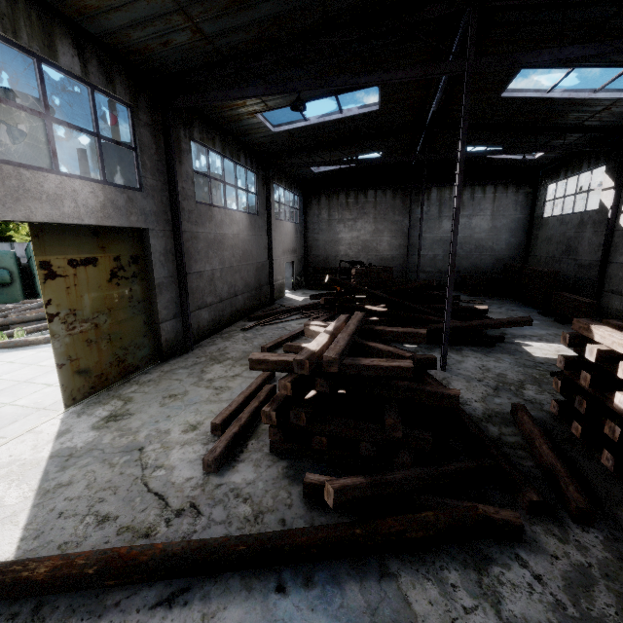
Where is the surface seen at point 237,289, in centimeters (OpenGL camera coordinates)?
(-331, 97, -1383)

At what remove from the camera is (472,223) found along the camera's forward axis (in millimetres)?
21984

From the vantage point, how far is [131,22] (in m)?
6.55

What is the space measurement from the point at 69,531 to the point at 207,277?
865 centimetres

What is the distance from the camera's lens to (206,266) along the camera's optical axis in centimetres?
1140

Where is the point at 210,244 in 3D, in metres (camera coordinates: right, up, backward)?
(-3.75, 2.48, -11.59)

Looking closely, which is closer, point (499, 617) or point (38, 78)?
point (499, 617)

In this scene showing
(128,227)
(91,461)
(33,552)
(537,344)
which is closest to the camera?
(33,552)

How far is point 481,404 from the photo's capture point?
6.76 meters

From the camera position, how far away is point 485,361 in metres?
9.16

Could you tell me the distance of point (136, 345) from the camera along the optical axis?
8.56 metres

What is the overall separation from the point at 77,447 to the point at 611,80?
1701 centimetres

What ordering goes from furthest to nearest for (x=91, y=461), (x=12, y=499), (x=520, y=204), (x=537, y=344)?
(x=520, y=204) > (x=537, y=344) > (x=91, y=461) > (x=12, y=499)

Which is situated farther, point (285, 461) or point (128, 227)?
point (128, 227)

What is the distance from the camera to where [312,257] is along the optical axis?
2506 cm

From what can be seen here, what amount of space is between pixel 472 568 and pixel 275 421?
9.65ft

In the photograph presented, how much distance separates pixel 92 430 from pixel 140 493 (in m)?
2.31

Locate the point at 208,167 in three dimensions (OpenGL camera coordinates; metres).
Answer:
(-3.75, 5.25, -11.38)

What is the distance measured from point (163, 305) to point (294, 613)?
26.7 feet

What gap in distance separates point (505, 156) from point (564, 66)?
10.1m

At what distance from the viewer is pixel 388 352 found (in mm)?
5262

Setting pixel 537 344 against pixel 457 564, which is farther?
pixel 537 344

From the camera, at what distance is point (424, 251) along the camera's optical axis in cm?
2309
